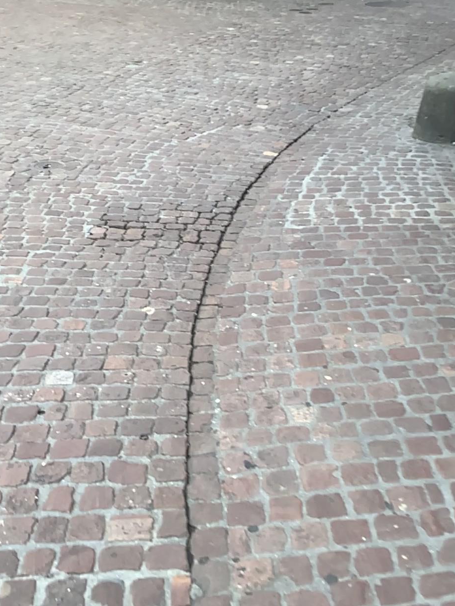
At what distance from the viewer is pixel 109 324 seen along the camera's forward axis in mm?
3074

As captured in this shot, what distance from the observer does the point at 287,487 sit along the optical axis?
86.5 inches

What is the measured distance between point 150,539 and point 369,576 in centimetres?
57

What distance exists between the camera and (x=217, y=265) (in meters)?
3.56

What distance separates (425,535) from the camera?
1981mm

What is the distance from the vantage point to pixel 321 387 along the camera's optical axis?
2.61m

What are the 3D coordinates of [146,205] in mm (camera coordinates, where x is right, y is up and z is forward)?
(-436, 527, 4258)

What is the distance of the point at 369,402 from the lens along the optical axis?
251 cm

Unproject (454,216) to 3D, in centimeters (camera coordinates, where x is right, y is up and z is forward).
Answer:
(114, 43, 392)

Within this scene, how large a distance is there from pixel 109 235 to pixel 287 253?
90 cm

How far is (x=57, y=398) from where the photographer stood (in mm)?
2616

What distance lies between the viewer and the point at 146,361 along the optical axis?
9.28ft

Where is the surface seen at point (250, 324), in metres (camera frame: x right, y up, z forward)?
(0.09, -0.08, 3.04)

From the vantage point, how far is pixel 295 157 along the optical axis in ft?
16.3

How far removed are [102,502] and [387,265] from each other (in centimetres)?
179
